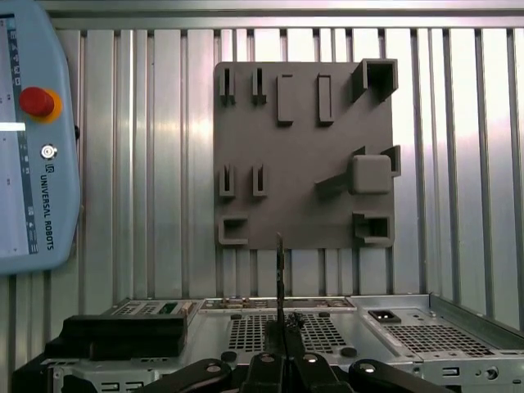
From the image, the width of the fixture plate is estimated at 203 mm.
The depth of the teach pendant is 340 mm.
The estimated distance from the teach pendant near (33, 164) to the fixture plate near (303, 147) is 294 mm.
